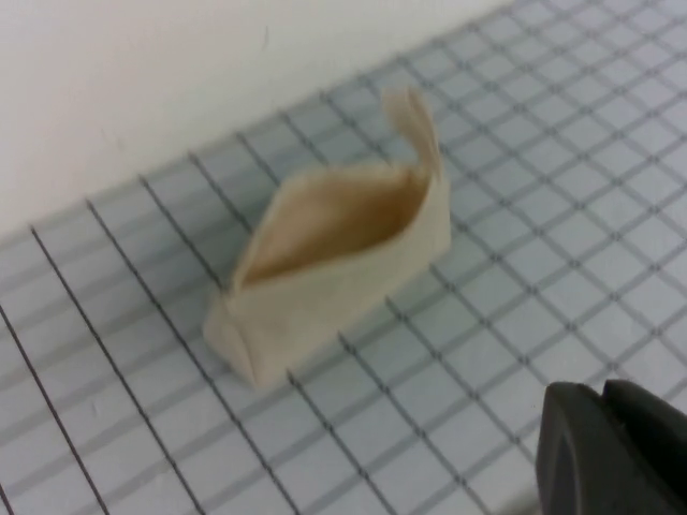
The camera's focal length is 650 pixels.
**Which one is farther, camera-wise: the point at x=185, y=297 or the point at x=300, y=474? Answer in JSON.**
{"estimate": "point at x=185, y=297"}

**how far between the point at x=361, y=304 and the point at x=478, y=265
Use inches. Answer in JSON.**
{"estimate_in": 4}

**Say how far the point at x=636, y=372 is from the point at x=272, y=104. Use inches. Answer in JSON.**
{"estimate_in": 15}

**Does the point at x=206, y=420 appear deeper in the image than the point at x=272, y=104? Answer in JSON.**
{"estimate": false}

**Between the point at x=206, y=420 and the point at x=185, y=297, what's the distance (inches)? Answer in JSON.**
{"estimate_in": 4}

